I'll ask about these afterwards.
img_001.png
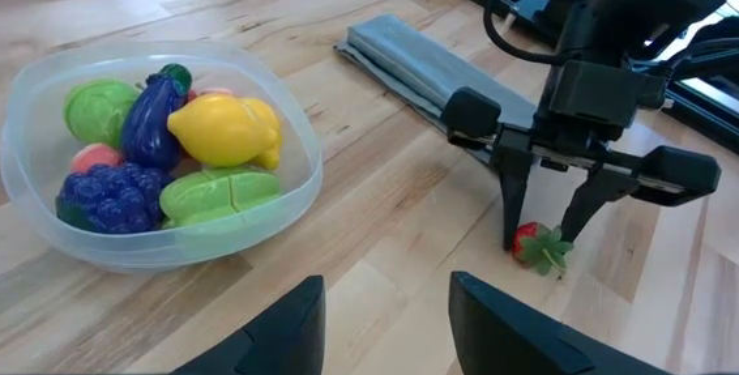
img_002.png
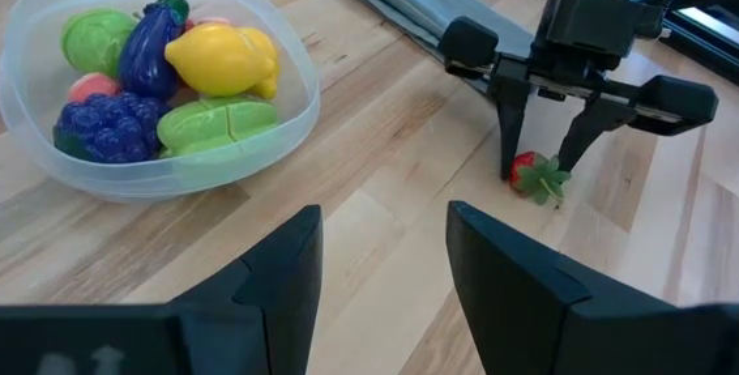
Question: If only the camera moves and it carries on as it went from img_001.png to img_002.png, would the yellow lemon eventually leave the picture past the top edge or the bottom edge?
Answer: the top edge

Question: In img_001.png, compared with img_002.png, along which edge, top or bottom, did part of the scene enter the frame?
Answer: top

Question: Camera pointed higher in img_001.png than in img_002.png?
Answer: yes

